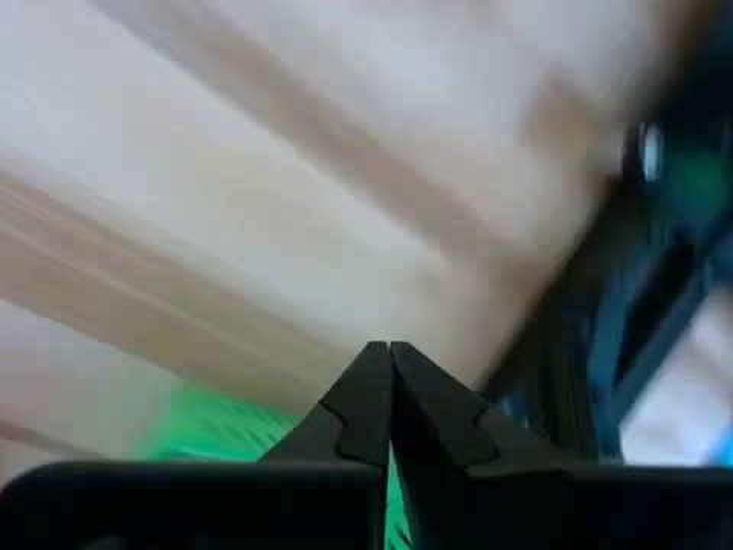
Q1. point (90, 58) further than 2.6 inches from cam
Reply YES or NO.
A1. YES.

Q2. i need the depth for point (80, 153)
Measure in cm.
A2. It's 14.2 centimeters away.

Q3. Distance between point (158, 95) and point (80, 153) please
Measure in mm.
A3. 29 millimeters

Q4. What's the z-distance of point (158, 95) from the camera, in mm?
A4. It's roughly 145 millimeters from the lens.

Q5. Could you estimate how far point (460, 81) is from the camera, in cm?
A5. About 17.9 centimeters from the camera.

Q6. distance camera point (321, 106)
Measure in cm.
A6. I'd estimate 16.4 centimeters.

